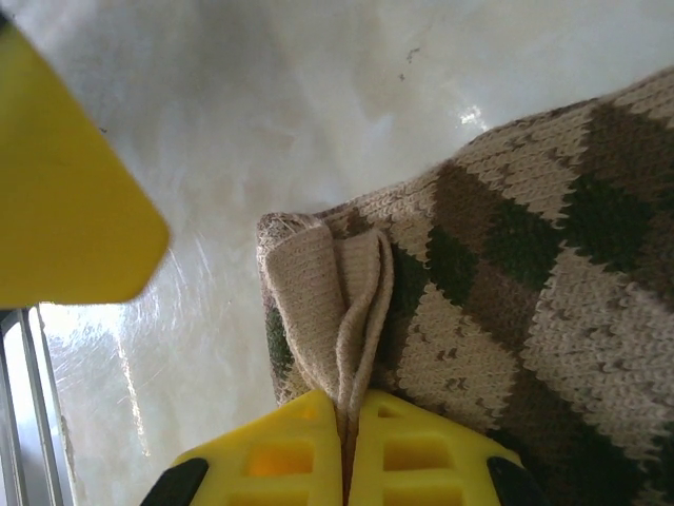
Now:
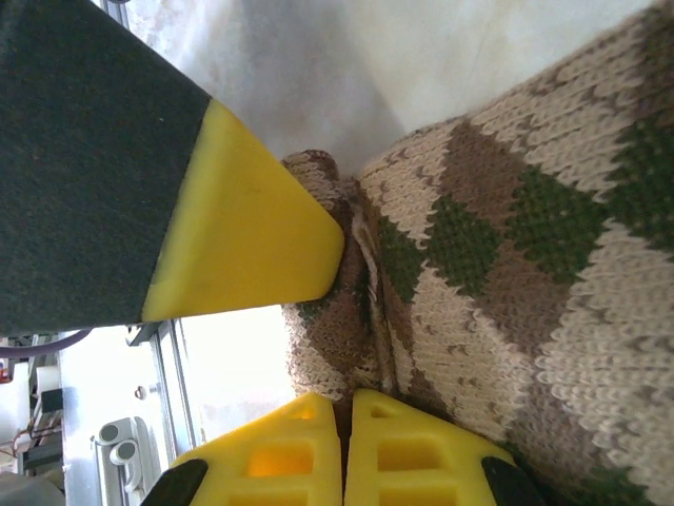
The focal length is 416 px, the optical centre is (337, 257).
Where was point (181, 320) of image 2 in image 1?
[39, 304]
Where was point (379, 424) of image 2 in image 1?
on the gripper
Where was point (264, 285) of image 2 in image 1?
moved
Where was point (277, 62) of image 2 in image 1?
[178, 35]
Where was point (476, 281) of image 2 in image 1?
moved
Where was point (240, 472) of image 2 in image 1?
on the gripper
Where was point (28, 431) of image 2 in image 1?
out of view
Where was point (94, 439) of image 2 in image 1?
out of view
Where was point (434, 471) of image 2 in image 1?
on the gripper
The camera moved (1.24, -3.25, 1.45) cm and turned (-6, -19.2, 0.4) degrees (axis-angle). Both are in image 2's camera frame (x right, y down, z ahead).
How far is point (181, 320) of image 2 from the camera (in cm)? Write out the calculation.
Same point in image 1: (39, 304)
Lens distortion: small
Without the rotation = (39, 304) rotated by (6, 19.2, -0.4) degrees = (216, 257)
Shift in y = 257 - 320 = -63 px
Pixels from centre = 257 - 257 = 0 px
Depth = (focal length * move down - pixels from centre * move ahead) / shift = (416 * (-3.25) - 0 * 1.45) / (-63) = (-1352 - 0) / (-63) = -1352 / (-63) = 21.5 cm
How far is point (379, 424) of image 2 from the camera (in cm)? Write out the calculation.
Same point in image 1: it moves with the camera, so can't triangulate
Estimated depth ≈ 7.5 cm
